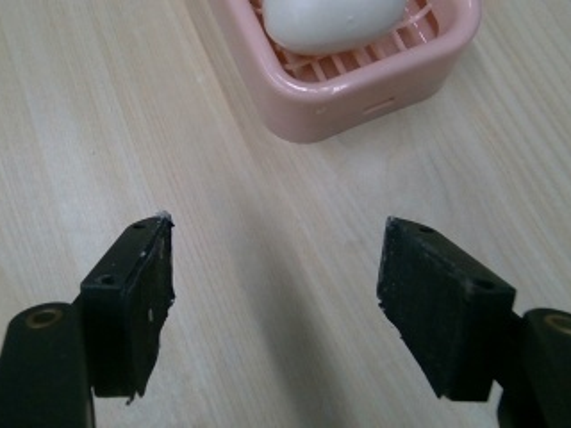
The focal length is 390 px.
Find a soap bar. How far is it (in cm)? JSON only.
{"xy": [316, 27], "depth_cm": 13.4}
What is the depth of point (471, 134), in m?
0.162
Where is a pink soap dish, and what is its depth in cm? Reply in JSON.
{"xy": [318, 93], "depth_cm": 13.6}
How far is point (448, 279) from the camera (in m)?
0.072
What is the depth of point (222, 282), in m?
0.157
